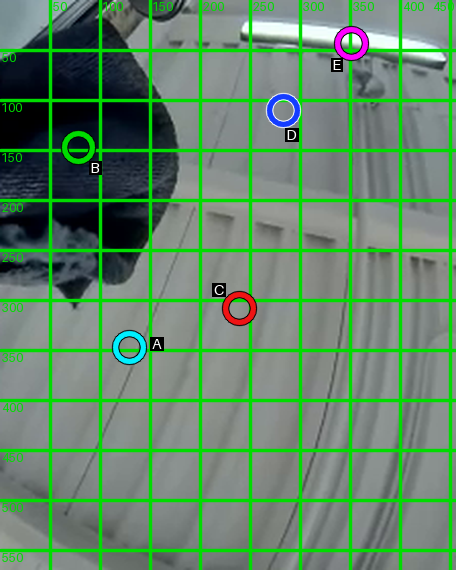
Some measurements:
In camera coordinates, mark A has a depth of 44.7 inches.
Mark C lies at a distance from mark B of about 44.6 inches.
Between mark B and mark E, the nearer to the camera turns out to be mark B.
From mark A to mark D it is 55.6 inches.
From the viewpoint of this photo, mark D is 60.6 inches away.
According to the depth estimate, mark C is 47.3 inches from the camera.
